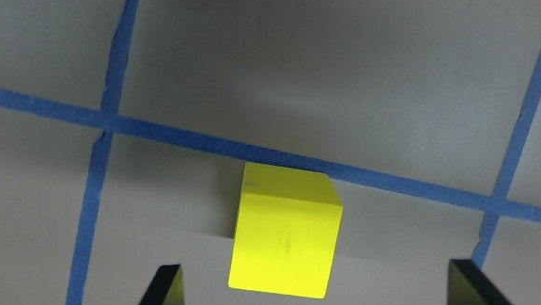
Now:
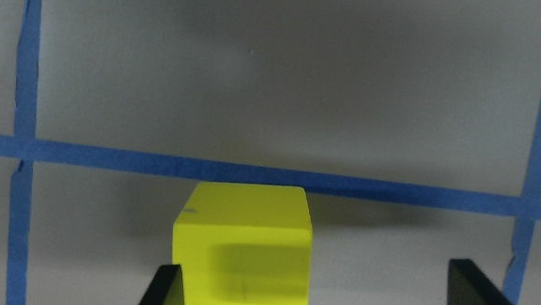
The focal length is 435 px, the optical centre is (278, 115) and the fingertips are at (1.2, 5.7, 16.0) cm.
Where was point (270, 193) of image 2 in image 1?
[303, 176]
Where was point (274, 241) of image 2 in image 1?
[315, 212]
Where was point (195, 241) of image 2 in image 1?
[257, 207]
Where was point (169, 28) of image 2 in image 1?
[236, 38]
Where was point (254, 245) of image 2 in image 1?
[300, 214]
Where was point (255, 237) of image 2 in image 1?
[302, 208]
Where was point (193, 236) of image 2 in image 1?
[255, 203]
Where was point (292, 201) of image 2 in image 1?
[323, 184]
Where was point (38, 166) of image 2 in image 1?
[117, 137]
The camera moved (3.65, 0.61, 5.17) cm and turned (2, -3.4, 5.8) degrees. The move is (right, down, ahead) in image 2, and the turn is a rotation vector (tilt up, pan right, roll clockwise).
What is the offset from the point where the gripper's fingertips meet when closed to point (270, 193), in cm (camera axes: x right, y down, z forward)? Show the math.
Same point in image 1: (303, 176)
Lens distortion: small
With the camera's turn undone = (303, 176) rotated by (-2, 3.4, -5.8) degrees = (336, 188)
Shift in x = 336 - 270 = 66 px
Pixels from centre = 336 - 278 = 58 px
Depth = (focal length * move right - pixels from centre * move ahead) / shift = (435 * 3.65 - 58 * 5.17) / 66 = (1587.75 - 299.86) / 66 = 1287.89 / 66 = 19.5 cm
Right of the camera = (x - centre x) * depth / focal length = (270 - 278) * 19.5 / 435 = -0.4 cm
Down from the camera = (y - centre y) * depth / focal length = (193 - 115) * 19.5 / 435 = 3.5 cm
Offset = (right, down, depth) - fingertips = (-0.4, 3.5, 19.5) - (1.2, 5.7, 16.0) = (-1.6, -2.2, 3.5) cm
Is that point where the fingertips would close? no
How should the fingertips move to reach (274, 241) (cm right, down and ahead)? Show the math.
Same point in image 1: (315, 212)
Lens distortion: small
With the camera's turn undone = (315, 212) rotated by (-2, 3.4, -5.8) degrees = (352, 223)
Shift in x = 352 - 274 = 78 px
Pixels from centre = 352 - 278 = 74 px
Depth = (focal length * move right - pixels from centre * move ahead) / shift = (435 * 3.65 - 74 * 5.17) / 78 = (1587.75 - 382.58) / 78 = 1205.17 / 78 = 15.5 cm
Right of the camera = (x - centre x) * depth / focal length = (274 - 278) * 15.5 / 435 = -0.1 cm
Down from the camera = (y - centre y) * depth / focal length = (241 - 115) * 15.5 / 435 = 4.5 cm
Offset = (right, down, depth) - fingertips = (-0.1, 4.5, 15.5) - (1.2, 5.7, 16.0) = (-1.3, -1.2, -0.5) cm
Is that point where the fingertips would close? maybe
